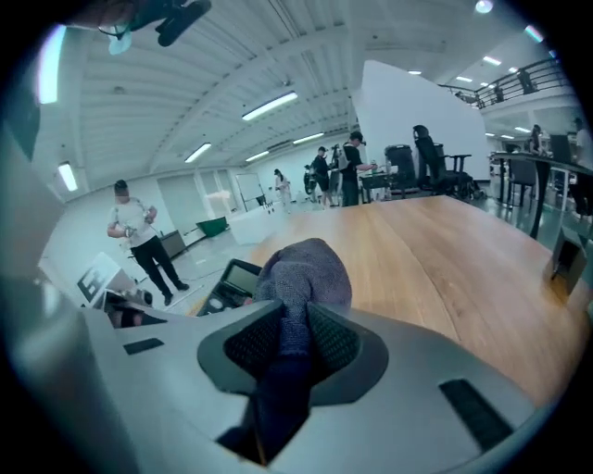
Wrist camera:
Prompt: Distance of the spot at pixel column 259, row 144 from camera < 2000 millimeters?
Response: No.

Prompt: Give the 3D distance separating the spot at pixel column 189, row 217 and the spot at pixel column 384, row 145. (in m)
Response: 6.36 meters.

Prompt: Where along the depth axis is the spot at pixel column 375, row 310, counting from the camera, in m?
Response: 0.19 meters.

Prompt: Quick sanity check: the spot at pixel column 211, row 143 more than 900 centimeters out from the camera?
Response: No.

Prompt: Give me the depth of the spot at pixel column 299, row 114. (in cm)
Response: 321 centimeters.

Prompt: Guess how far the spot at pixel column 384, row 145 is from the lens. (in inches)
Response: 91 inches.

